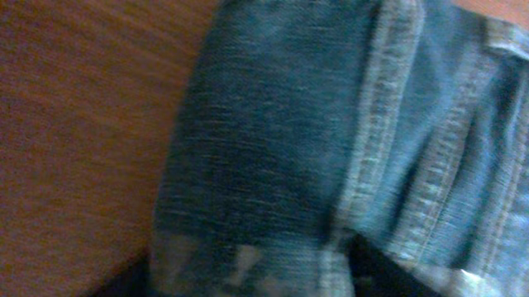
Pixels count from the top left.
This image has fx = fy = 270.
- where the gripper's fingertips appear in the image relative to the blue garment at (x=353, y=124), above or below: Below.
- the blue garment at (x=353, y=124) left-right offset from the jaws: Right: 3.9 centimetres.
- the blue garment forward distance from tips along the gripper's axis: 4.0 centimetres.
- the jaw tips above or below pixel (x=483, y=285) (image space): Above.
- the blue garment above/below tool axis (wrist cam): Up: 3.0 centimetres.
